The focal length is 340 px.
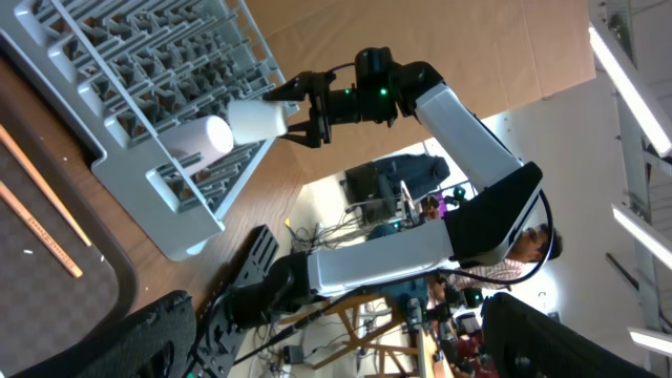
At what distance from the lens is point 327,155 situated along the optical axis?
3.292 feet

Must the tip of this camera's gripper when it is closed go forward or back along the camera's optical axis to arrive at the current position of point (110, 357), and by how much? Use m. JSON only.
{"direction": "back", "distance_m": 0.034}

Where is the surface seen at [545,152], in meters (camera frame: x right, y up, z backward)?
(2.165, 0.384, -3.548)

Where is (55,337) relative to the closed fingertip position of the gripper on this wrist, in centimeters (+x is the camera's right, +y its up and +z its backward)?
(-26.4, -10.4, -22.0)

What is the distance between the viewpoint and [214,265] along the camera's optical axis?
545mm

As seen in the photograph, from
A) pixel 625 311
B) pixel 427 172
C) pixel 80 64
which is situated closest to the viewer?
pixel 80 64

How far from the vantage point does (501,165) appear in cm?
42.4

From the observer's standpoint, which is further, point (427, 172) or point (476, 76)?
point (427, 172)

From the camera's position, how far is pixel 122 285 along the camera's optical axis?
38.9cm

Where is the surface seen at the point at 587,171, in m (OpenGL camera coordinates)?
(2.599, 0.186, -3.530)

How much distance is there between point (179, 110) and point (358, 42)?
48.4cm

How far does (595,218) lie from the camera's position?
367.7 cm

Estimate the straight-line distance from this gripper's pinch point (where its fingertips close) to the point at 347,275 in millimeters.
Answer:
373

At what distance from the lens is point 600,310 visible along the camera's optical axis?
13.181 feet

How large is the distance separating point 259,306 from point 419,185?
284.2 cm

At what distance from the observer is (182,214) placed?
1.401 ft

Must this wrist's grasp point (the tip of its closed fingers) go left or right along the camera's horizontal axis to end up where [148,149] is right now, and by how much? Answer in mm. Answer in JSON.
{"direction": "left", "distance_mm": 214}

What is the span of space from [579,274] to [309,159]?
13.880ft

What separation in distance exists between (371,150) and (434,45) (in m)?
0.32

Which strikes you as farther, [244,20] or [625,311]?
[625,311]

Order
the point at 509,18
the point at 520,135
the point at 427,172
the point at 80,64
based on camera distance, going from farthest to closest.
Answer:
the point at 520,135 → the point at 427,172 → the point at 509,18 → the point at 80,64

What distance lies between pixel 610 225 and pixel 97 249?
4.62 m

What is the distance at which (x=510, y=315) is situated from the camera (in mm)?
84

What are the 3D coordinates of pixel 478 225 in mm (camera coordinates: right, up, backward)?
(163, -42, -398)

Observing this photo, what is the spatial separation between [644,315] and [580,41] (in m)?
4.69

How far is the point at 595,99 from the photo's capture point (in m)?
3.30
